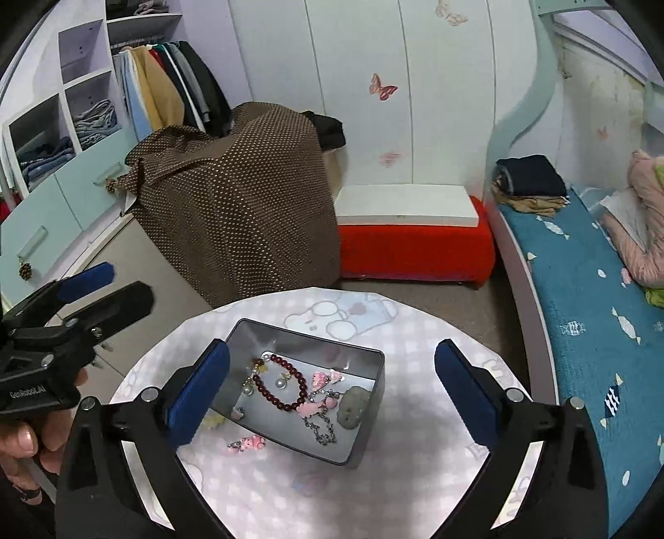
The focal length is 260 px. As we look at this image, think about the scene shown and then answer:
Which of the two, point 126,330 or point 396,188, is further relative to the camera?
point 396,188

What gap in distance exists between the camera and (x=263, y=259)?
2.065ft

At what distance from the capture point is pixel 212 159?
0.506m

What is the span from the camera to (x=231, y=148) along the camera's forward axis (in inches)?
21.04

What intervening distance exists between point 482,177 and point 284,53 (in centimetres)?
110.5

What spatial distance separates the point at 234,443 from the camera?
201 millimetres

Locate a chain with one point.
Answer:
(318, 404)

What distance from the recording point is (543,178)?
726mm

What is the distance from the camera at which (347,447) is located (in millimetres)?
189

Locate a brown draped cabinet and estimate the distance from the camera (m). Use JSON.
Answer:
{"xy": [241, 199], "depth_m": 0.551}

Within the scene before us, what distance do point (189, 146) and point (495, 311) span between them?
4.798ft

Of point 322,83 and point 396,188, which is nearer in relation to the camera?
point 322,83

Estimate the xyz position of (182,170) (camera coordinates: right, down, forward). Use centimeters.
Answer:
(-38.7, -25.9, 54.6)

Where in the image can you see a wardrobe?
(62, 166)

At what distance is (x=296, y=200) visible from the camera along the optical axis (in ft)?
2.494

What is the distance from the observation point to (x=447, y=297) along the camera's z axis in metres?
1.108

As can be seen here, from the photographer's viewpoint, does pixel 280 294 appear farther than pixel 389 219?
No

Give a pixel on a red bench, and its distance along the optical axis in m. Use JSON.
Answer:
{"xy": [415, 244], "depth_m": 1.010}

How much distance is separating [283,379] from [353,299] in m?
0.130

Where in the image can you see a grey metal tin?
(365, 435)

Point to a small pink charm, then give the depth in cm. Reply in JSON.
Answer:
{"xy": [247, 445], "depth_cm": 19.6}

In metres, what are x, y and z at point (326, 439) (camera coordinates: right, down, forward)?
(-0.005, 0.155, 0.198)

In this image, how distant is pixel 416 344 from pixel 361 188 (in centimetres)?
107.7
